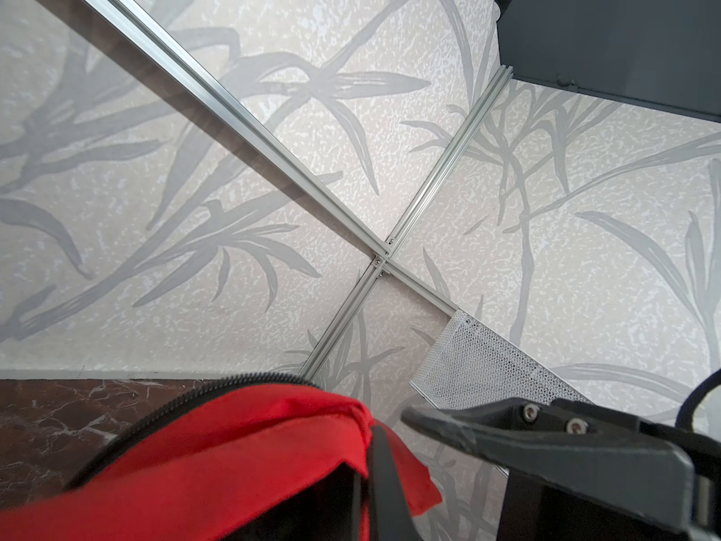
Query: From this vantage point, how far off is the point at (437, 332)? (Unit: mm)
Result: The camera is 731 mm from the point at (437, 332).
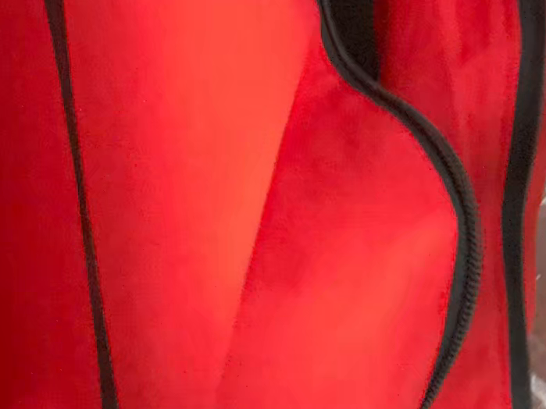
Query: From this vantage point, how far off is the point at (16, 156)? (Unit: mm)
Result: The camera is 142 mm from the point at (16, 156).
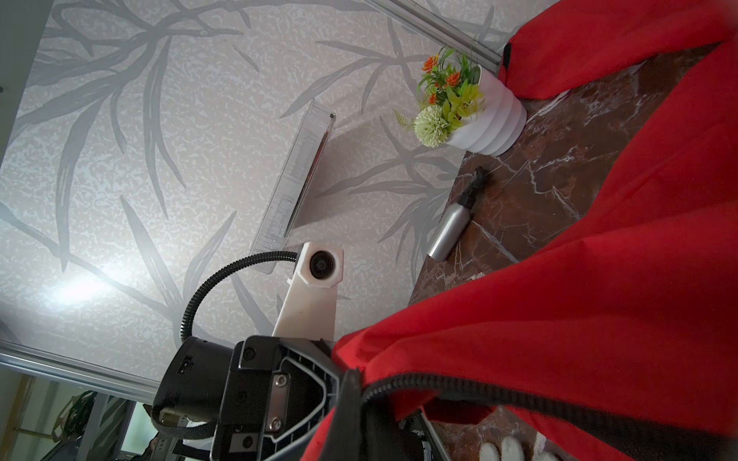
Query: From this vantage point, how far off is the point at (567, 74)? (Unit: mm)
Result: The camera is 366 mm from the point at (567, 74).
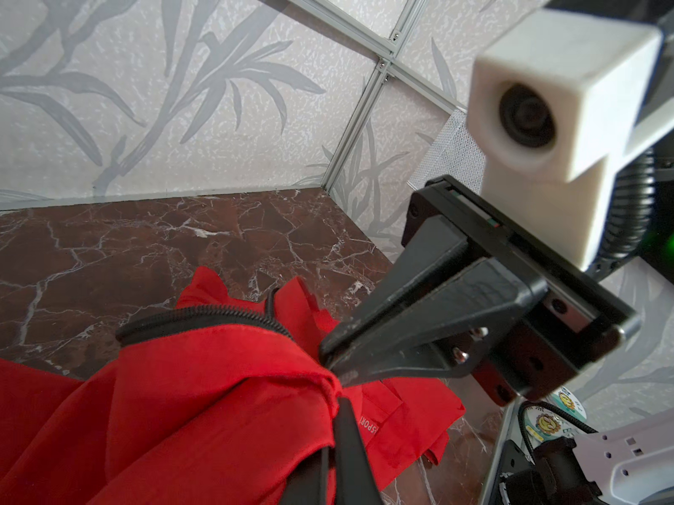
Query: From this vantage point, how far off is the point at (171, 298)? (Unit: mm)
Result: The camera is 421 mm from the point at (171, 298).
